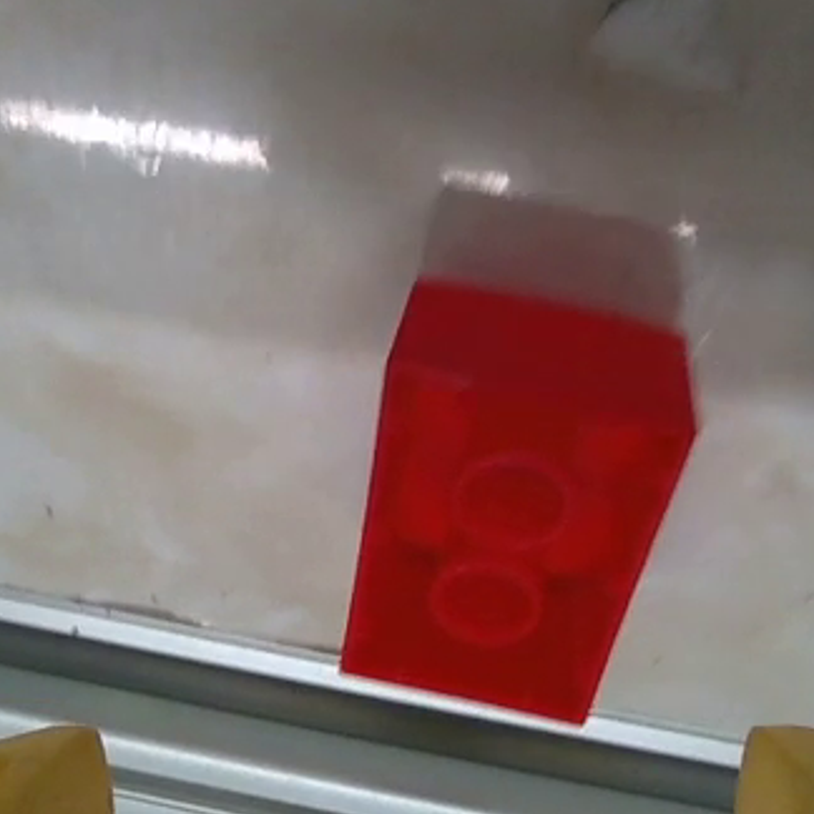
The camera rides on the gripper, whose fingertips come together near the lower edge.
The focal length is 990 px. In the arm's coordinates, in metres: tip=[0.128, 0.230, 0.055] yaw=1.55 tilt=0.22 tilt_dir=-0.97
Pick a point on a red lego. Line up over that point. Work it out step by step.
Red lego: at (523, 493)
Spot straight below the gripper: (461, 592)
Offset right in the image: about 0.007 m
Offset up in the image: about 0.015 m
Image right, in the arm's axes = (cos(yaw), sin(yaw)) = (cos(1.55), sin(1.55)) = (0.021, 1.000)
Image up, in the arm's axes = (-sin(yaw), cos(yaw)) = (-1.000, 0.021)
Move = offset right * image right + offset up * image up = 0.007 * (0.021, 1.000) + 0.015 * (-1.000, 0.021) = (-0.015, 0.007) m
Goal = tip + move = (0.128, 0.230) + (-0.015, 0.007) = (0.113, 0.237) m
Distance to move = sqrt((-0.015)^2 + 0.007^2) = 0.017 m
Lined up already (within 0.02 m)? 0.017 < 0.02, so yes
